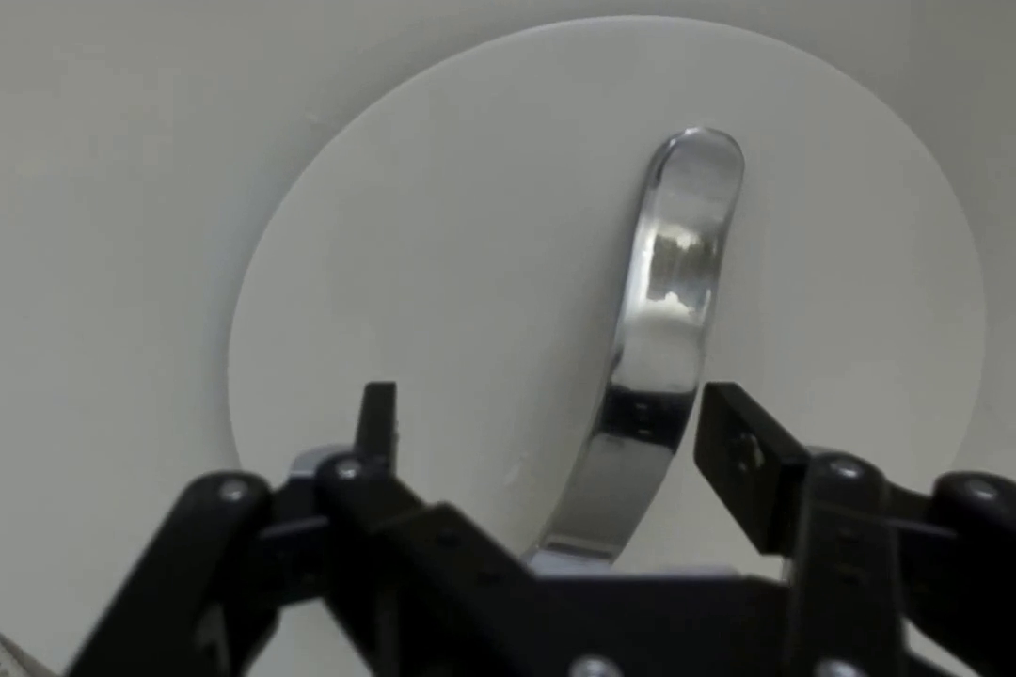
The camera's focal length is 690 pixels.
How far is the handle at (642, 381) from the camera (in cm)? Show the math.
Actual size ≈ 11.7 cm
Endpoints: (592, 554), (716, 131)
Size in pixels = √((716 − 592)² + (554 − 131)²) = 441 px
Distance from the camera = focal length × actual size / size in pixels = 690 × 11.7 / 441 = 18.3 cm
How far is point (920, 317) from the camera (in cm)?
18.5
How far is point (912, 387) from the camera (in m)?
0.193
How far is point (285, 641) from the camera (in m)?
0.254
